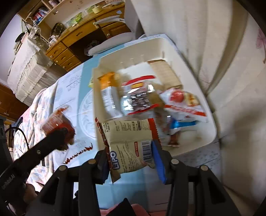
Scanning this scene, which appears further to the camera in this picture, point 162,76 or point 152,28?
point 152,28

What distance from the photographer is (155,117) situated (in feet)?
0.735

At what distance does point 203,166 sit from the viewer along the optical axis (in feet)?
0.198

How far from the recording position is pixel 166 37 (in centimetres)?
37.0

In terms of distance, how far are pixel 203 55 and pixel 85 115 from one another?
0.408m

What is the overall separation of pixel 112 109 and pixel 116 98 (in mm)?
33

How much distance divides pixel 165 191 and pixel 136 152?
216mm

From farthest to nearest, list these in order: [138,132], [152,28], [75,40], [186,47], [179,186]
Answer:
[75,40]
[152,28]
[186,47]
[138,132]
[179,186]

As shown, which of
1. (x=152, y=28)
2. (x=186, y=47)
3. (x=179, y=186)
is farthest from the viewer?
(x=152, y=28)

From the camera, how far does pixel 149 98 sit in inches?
8.50

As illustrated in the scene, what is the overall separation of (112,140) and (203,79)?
0.881 ft

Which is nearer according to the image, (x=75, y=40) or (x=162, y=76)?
(x=162, y=76)

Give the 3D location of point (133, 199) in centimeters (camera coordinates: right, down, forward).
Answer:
(0.1, 26.4, 20.9)

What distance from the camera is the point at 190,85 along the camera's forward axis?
0.708 feet

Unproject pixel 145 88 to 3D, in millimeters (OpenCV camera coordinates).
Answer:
(28, -43, 221)

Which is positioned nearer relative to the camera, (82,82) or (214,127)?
(214,127)

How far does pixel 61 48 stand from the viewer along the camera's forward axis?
91.4 centimetres

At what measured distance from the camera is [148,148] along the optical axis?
0.344 ft

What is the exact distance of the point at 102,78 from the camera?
272mm

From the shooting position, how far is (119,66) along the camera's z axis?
0.344 metres

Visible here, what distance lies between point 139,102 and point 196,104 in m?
0.122

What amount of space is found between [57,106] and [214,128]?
24.24 inches

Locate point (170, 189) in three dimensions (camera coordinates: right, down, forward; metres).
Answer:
(0.099, 0.213, 0.196)
